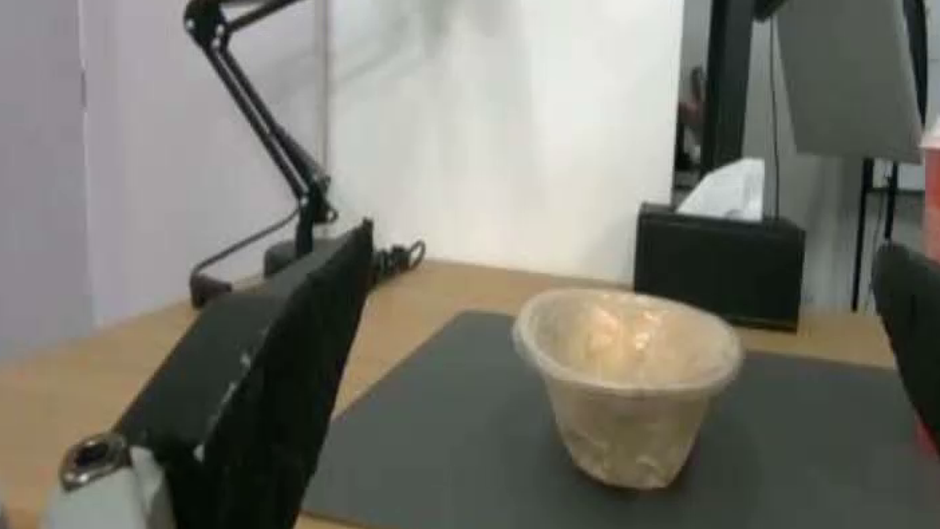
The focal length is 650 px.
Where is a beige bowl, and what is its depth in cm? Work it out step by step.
Pixel: (613, 427)
Opposite edges: (518, 318), (700, 423)
Apparent span = √((700 − 518)² + (423 − 318)²) = 210 px
True span ≈ 13.1 cm
Distance from the camera = focal length × true span / apparent span = 650 × 13.1 / 210 = 40.5 cm
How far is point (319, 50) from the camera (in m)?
0.96
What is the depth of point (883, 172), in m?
2.60
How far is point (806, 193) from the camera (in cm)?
287.2
